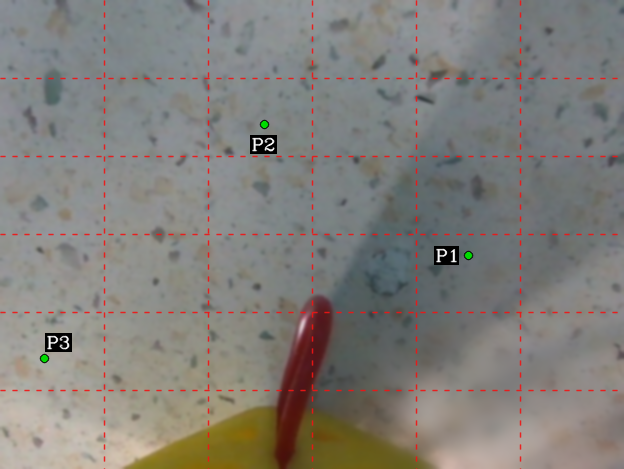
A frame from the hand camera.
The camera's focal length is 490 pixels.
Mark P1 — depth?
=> Approximately 3.3 inches.
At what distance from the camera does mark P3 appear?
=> Estimated at 3.5 inches.
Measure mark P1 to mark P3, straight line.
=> Straight line: 3.2 inches.
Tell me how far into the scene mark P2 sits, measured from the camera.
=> Approximately 3.2 inches.
